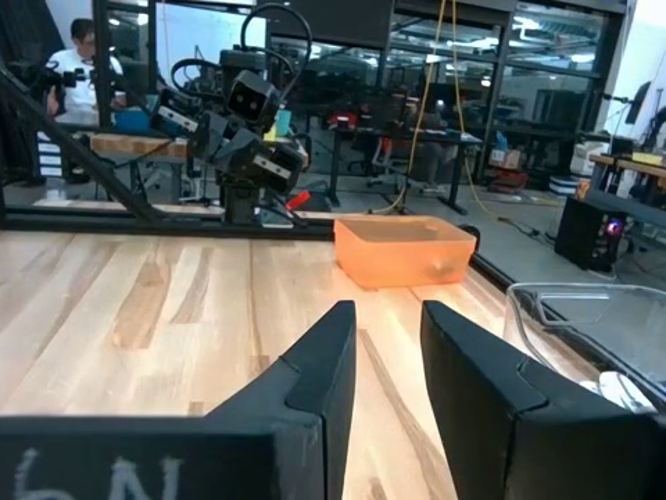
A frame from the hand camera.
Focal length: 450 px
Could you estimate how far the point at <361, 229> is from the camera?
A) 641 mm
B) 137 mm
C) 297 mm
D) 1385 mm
A)
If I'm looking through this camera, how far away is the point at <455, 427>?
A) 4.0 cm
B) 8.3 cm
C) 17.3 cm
B)
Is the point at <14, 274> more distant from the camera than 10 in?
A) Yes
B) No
A)
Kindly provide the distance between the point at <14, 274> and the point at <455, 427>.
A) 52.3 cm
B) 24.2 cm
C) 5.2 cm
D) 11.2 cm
A)
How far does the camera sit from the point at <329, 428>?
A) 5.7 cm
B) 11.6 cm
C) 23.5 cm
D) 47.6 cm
A)
